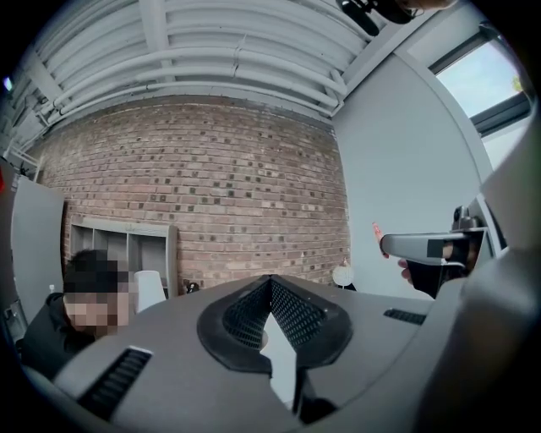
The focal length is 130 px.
Question: how far away is the surface at column 308, row 264 from the camera in this shot
[A] 16.8 inches
[B] 7.9 inches
[C] 35.6 inches
Answer: C

Question: For my depth test, please say which of the surface at column 175, row 128 and the surface at column 217, row 116 is the farther object.
[A] the surface at column 175, row 128
[B] the surface at column 217, row 116
Answer: B

Question: nearer the camera? the surface at column 178, row 254 or the surface at column 308, row 158
[A] the surface at column 178, row 254
[B] the surface at column 308, row 158
Answer: A

Question: How far is the surface at column 154, row 262 from me, looking through this camera?
[A] 50.2 inches
[B] 23.2 inches
[C] 108.8 inches
Answer: B

Question: distance from camera to the surface at column 168, row 249?
[A] 21.2 inches
[B] 12.2 inches
[C] 7.0 inches
Answer: A

